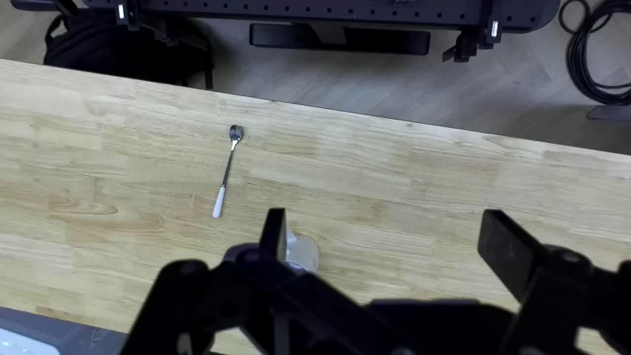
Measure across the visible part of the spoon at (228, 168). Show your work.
Actual size ~ 17.0 cm
Opposite edges: (219, 216), (238, 125)
Size in pixels = sqrt((238 - 219)**2 + (216 - 125)**2) = 93 px
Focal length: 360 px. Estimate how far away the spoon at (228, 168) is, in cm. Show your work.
Depth = focal length * actual size / size in pixels = 360 * 17.0 / 93 = 65.8 cm
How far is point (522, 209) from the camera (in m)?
0.60
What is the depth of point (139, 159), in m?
0.67
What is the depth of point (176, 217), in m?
0.68
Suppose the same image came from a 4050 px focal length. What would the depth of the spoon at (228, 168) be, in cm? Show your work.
Depth = focal length * actual size / size in pixels = 4050 * 17.0 / 93 = 740.3 cm
